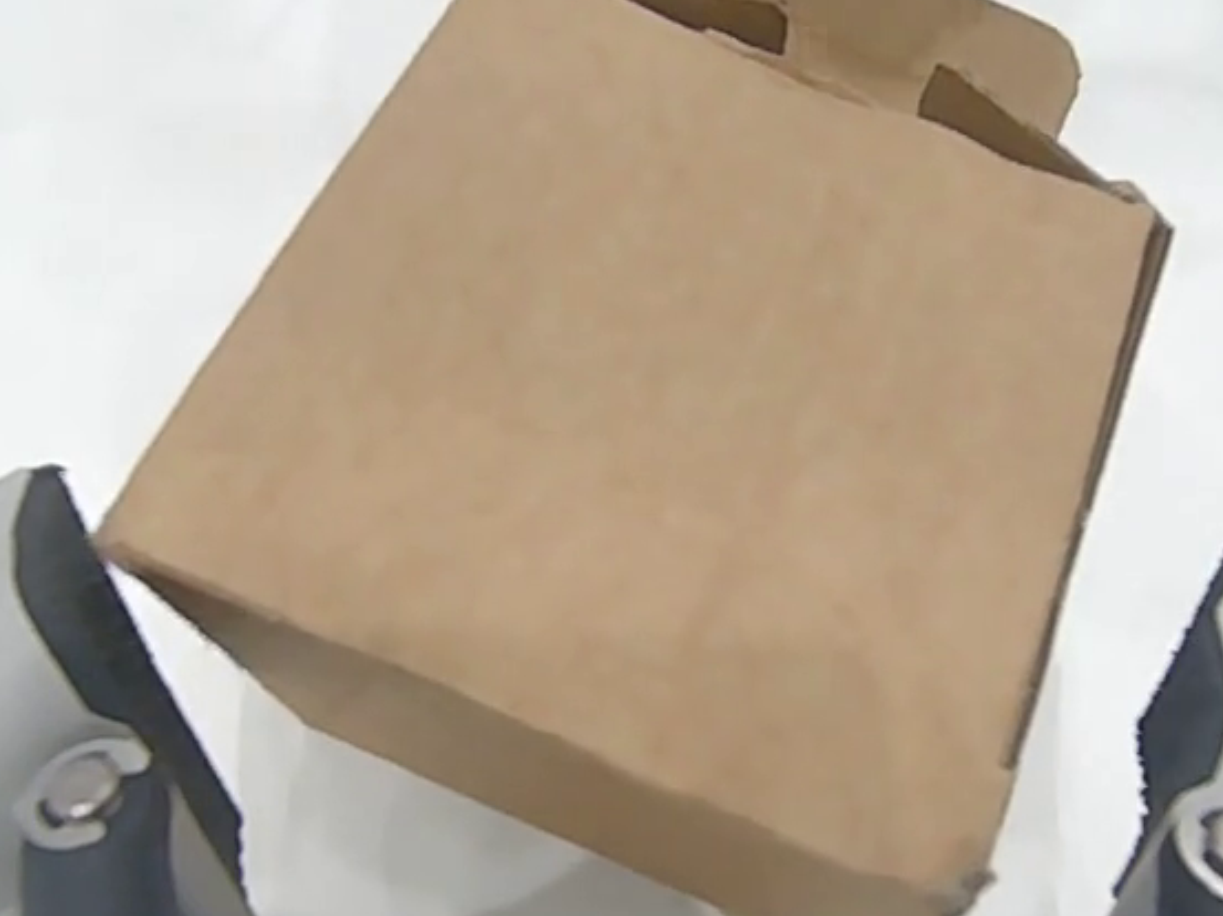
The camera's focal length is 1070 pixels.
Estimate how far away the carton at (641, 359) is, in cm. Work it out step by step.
True size ≈ 8.1 cm
Edges: (311, 209), (1074, 556)
Size in pixels = √((1074 − 311)² + (556 − 209)²) = 838 px
Distance from the camera = focal length × true size / size in pixels = 1070 × 8.1 / 838 = 10.3 cm
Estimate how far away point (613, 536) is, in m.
0.094
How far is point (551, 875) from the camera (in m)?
0.159
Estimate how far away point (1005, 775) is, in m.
0.090
